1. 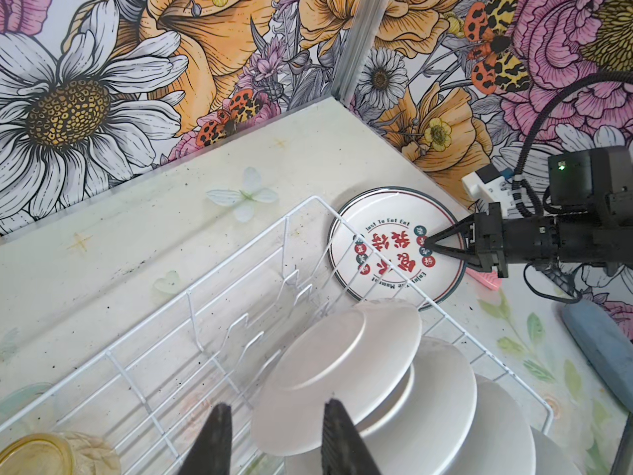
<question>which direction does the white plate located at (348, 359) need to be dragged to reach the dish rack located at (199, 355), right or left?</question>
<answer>Left.</answer>
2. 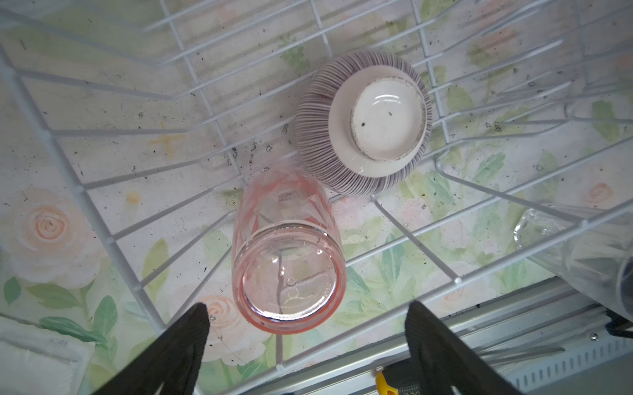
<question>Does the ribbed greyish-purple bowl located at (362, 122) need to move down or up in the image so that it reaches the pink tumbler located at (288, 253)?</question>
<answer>Down.</answer>
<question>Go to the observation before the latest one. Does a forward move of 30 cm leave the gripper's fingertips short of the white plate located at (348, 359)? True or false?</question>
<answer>False.</answer>
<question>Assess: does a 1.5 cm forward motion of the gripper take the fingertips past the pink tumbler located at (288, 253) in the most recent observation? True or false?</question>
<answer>False.</answer>
